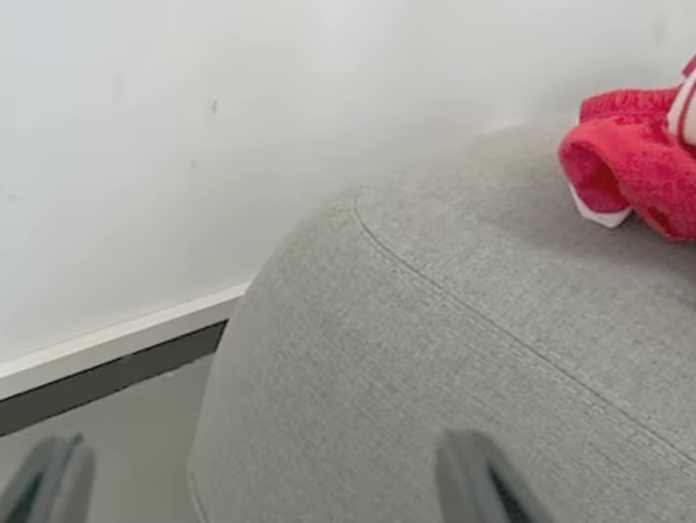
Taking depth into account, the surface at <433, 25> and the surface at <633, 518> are 22.7in apart.
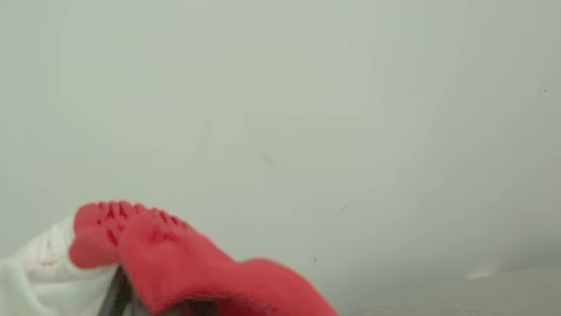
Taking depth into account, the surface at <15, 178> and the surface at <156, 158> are 7.3in apart.
